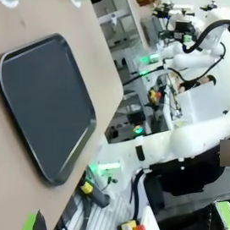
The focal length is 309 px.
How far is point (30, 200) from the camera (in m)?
0.478
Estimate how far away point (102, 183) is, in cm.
108.1
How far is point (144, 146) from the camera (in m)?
1.078
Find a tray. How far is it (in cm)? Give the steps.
Location: (48, 105)
Edges: (26, 45), (73, 168)
Apparent span = √((73 − 26)² + (168 − 45)²) = 132 px
True span ≈ 26.8 cm
Depth = focal length × true span / apparent span = 309 × 26.8 / 132 = 62.7 cm
